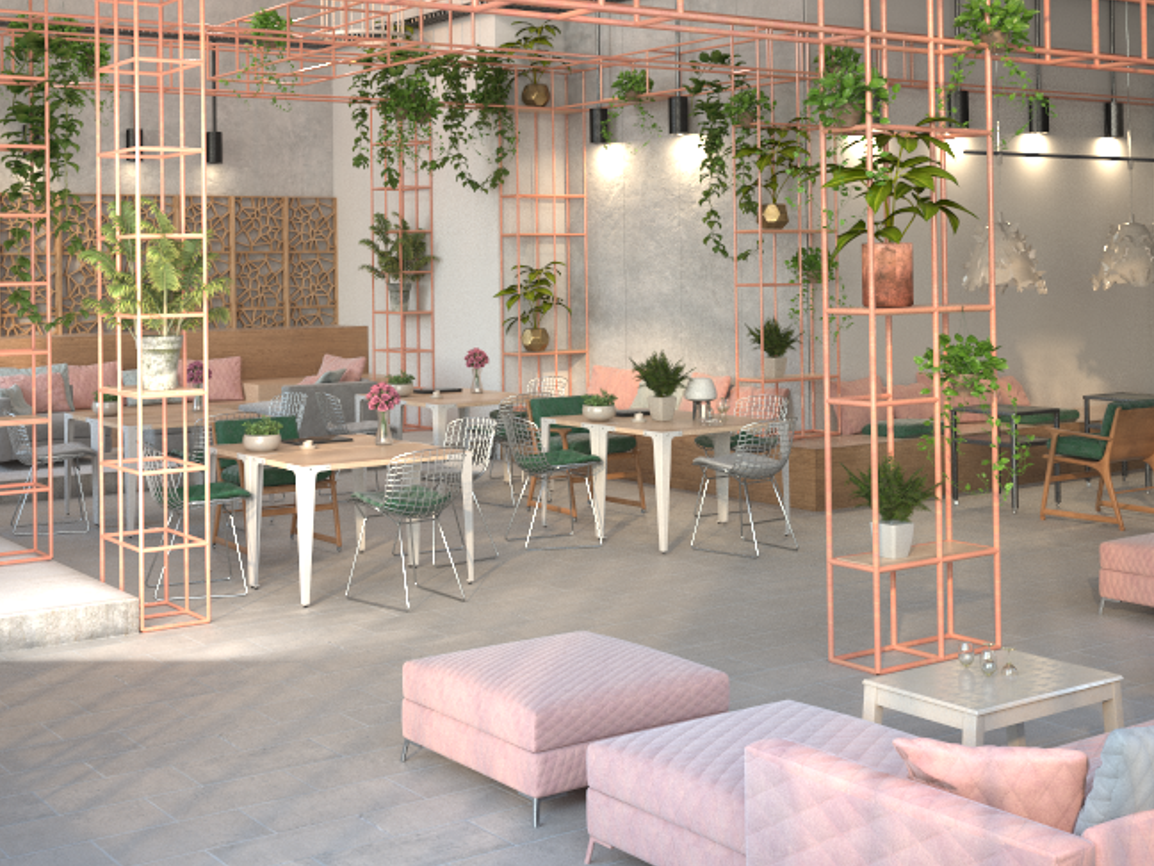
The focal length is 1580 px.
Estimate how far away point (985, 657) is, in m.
5.889
